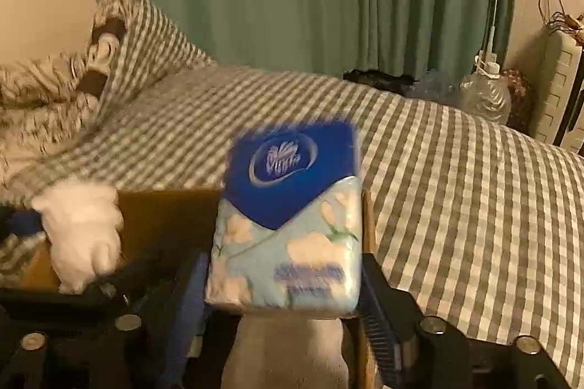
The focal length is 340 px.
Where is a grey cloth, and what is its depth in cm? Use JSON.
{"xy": [286, 370], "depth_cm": 12.1}
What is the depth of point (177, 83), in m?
0.563
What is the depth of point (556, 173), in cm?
29.9
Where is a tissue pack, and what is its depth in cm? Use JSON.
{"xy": [286, 249], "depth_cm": 10.4}
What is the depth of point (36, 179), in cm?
34.0
